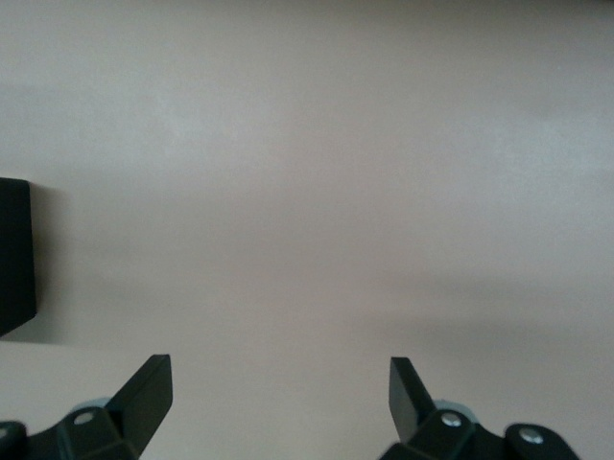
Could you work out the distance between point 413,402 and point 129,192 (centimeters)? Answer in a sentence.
Measured point to point, point 413,402 and point 129,192 are 55.2 cm apart.
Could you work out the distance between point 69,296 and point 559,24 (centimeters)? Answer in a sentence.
Measured point to point, point 69,296 and point 559,24 are 82.6 cm apart.
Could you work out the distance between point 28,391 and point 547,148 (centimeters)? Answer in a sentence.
Measured point to point, point 28,391 and point 547,148 are 89.3 cm apart.
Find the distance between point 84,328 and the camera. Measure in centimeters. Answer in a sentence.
The estimated depth of point 84,328 from the camera is 59.0 cm.
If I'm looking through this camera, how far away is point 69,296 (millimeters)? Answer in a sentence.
From the lens, point 69,296 is about 586 mm away.
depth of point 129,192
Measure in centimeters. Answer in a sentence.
The estimated depth of point 129,192 from the camera is 56.1 cm.
